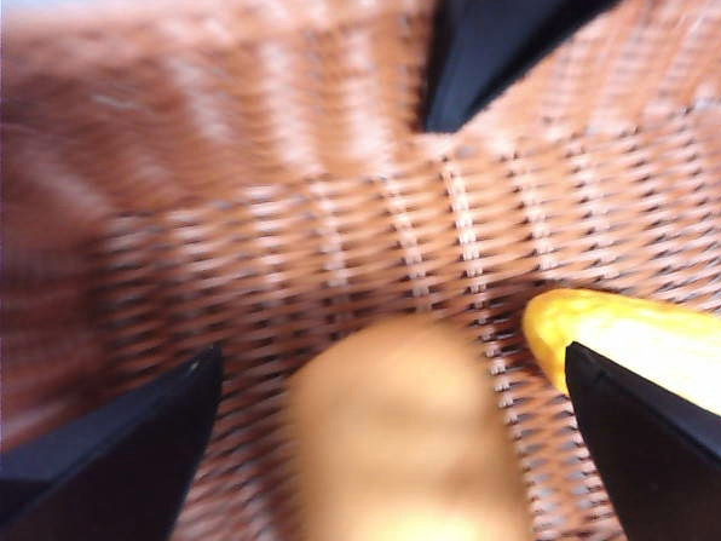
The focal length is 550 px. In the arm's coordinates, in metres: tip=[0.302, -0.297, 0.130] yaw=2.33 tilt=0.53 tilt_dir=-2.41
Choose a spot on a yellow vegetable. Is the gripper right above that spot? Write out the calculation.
Yellow vegetable: at (653, 347)
Going straight down, the gripper lands at: (395, 361)
Offset right in the image: about 0.077 m
Offset up in the image: about 0.003 m
Image right, in the arm's axes = (cos(yaw), sin(yaw)) = (cos(2.33), sin(2.33)) = (-0.688, 0.725)
Image up, in the arm's axes = (-sin(yaw), cos(yaw)) = (-0.725, -0.688)
Move = offset right * image right + offset up * image up = 0.077 * (-0.688, 0.725) + 0.003 * (-0.725, -0.688) = (-0.055, 0.054) m
New position = tip + move = (0.302, -0.297) + (-0.055, 0.054) = (0.247, -0.243) m
Distance to move = sqrt((-0.055)^2 + 0.054^2) = 0.077 m
Lined up (within 0.02 m)? 0.077 >= 0.02, so no
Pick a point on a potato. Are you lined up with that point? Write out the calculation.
Potato: at (405, 445)
Going straight down, the gripper lands at: (395, 361)
Offset right in the image: about 0.003 m
Offset up in the image: about -0.020 m
Image right, in the arm's axes = (cos(yaw), sin(yaw)) = (cos(2.33), sin(2.33)) = (-0.688, 0.725)
Image up, in the arm's axes = (-sin(yaw), cos(yaw)) = (-0.725, -0.688)
Move = offset right * image right + offset up * image up = 0.003 * (-0.688, 0.725) + (-0.020) * (-0.725, -0.688) = (0.012, 0.016) m
New position = tip + move = (0.302, -0.297) + (0.012, 0.016) = (0.314, -0.281) m
Distance to move = sqrt(0.012^2 + 0.016^2) = 0.02000 m
Lined up (within 0.02 m)? 0.02000 >= 0.02, so no
